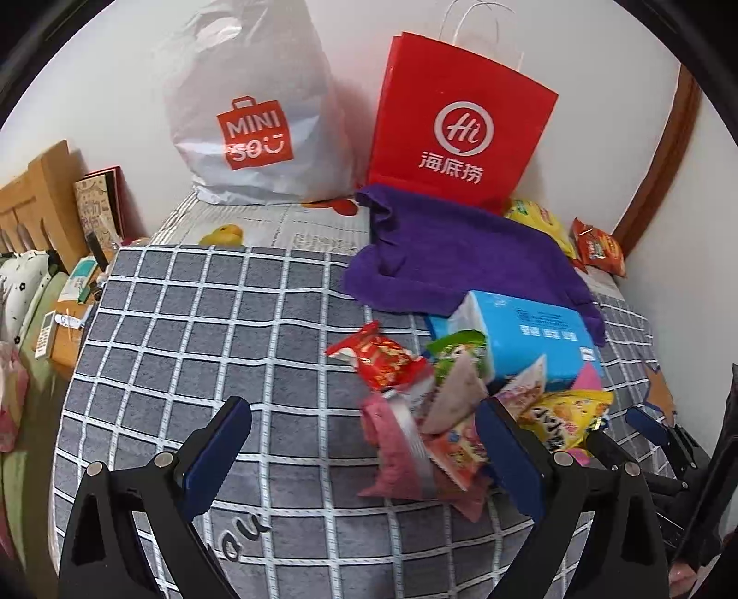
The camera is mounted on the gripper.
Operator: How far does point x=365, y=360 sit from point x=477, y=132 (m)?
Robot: 0.341 m.
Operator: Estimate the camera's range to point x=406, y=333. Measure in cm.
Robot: 26.3 cm.
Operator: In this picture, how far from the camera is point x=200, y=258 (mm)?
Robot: 259 mm.
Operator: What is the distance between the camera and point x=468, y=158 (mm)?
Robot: 340 mm.
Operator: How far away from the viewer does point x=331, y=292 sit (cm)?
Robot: 27.3 cm.
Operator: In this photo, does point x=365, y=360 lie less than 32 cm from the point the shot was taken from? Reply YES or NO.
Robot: YES.
